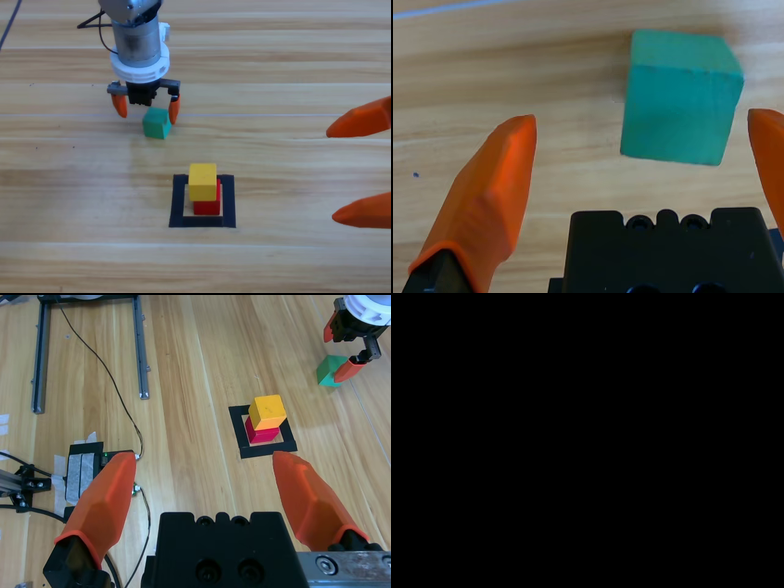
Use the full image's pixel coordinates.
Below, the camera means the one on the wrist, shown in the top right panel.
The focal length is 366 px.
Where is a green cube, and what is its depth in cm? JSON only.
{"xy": [681, 98], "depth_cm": 13.0}
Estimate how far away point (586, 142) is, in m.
0.191
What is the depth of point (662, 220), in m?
0.079
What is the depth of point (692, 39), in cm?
15.3
